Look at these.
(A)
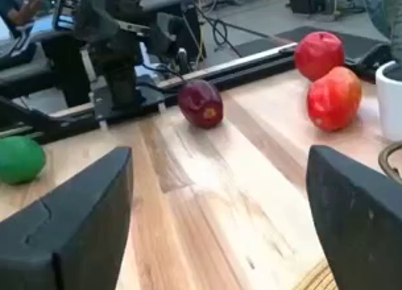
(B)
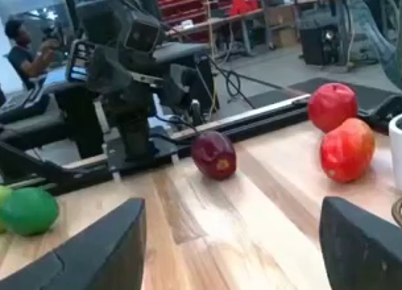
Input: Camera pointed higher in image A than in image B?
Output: No
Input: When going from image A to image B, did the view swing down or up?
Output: Up
